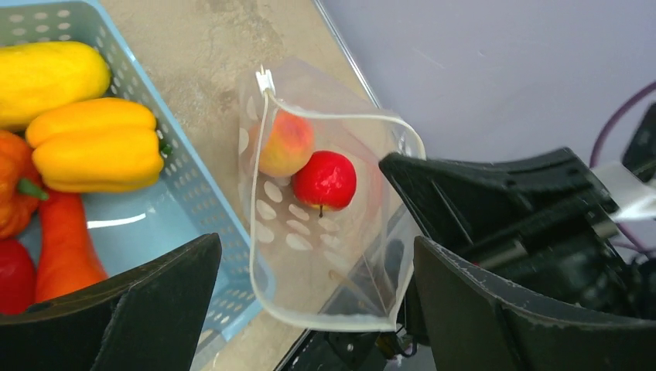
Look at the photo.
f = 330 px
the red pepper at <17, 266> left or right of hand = left
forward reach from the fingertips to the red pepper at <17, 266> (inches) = 1.0
